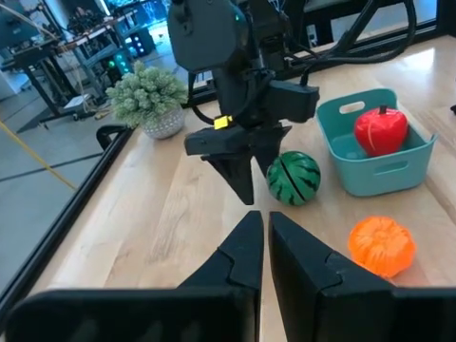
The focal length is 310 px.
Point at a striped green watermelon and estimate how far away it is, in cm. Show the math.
Position in the image: (294, 178)
Edge pixels: (266, 178), (320, 178)
Size in pixels = 320 - 266 = 54 px
Real size ≈ 6.1 cm
Depth = focal length · real size / size in pixels = 310 · 6.1 / 54 = 35.0 cm
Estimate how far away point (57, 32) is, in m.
3.788
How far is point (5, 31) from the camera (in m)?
3.605
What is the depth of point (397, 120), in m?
0.351
